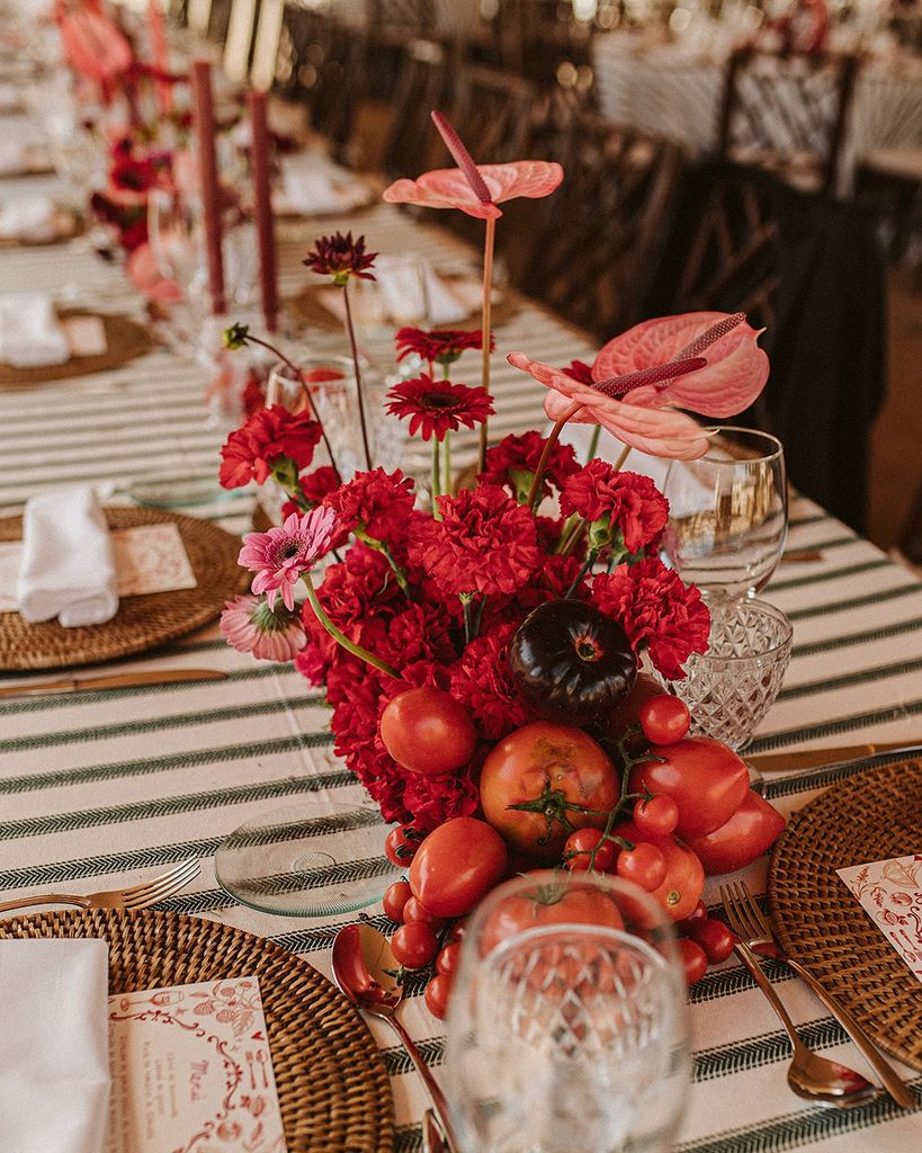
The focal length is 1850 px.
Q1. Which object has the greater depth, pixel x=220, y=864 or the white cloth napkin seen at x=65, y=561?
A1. The white cloth napkin seen at x=65, y=561

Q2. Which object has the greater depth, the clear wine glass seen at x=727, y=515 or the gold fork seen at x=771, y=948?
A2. The clear wine glass

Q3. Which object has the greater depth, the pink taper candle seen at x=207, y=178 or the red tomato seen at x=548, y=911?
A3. The pink taper candle

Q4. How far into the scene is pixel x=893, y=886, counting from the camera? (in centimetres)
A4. 109.7 centimetres

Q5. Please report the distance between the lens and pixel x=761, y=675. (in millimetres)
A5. 1158 millimetres

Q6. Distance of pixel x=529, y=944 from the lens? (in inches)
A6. 33.2 inches

